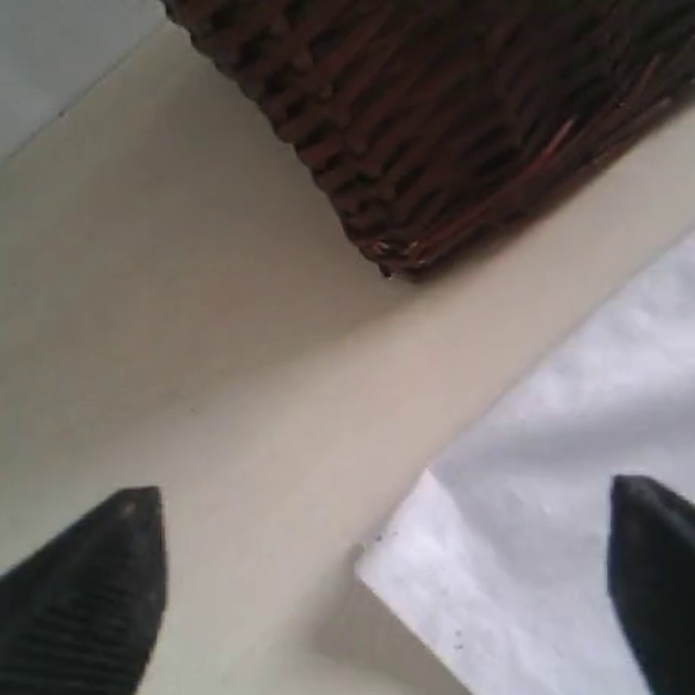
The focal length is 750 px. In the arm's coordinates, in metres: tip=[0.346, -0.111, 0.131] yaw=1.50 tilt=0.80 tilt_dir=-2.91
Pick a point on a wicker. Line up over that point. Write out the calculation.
Wicker: at (442, 116)
Going straight down, the gripper lands at: (512, 598)
Gap right in the image ~ -0.001 m
Gap up in the image ~ 0.134 m
Image right, in the arm's axes = (cos(yaw), sin(yaw)) = (cos(1.50), sin(1.50)) = (0.071, 0.997)
Image up, in the arm's axes = (-sin(yaw), cos(yaw)) = (-0.997, 0.071)
Move = gap right * image right + gap up * image up = -0.001 * (0.071, 0.997) + 0.134 * (-0.997, 0.071) = (-0.134, 0.009) m
New position = tip + move = (0.346, -0.111) + (-0.134, 0.009) = (0.212, -0.102) m
Distance to move = sqrt((-0.134)**2 + 0.009**2) = 0.134 m
Already lined up (within 0.02 m)? 0.134 >= 0.02, so no
